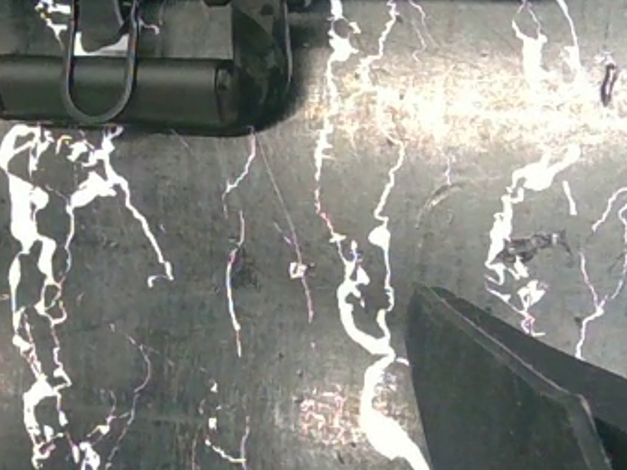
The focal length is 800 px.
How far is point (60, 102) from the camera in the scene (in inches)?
11.35

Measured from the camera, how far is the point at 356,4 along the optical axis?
0.291m

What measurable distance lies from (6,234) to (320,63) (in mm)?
144

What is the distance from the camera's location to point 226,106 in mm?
281

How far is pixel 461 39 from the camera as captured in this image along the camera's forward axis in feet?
0.938

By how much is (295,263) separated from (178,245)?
0.045 meters

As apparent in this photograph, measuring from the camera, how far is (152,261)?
0.305 metres

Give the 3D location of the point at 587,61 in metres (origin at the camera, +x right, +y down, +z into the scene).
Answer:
(0.090, -0.058, 0.280)

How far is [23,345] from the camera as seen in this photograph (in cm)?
31.4

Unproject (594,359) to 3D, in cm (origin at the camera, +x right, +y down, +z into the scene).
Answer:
(9.1, 4.1, 28.1)

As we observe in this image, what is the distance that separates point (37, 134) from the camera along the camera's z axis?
311mm

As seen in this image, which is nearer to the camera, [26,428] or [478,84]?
[478,84]

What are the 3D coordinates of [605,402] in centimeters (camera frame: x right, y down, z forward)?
(3.2, 1.8, 9.5)

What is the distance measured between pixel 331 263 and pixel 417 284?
30 mm

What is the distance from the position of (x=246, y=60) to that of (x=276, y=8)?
2.3 centimetres

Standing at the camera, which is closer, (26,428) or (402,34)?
(402,34)

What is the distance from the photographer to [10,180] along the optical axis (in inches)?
12.36

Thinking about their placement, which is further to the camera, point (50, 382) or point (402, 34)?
point (50, 382)

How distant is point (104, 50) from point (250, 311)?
11.5 centimetres

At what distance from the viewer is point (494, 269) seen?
28.5 cm
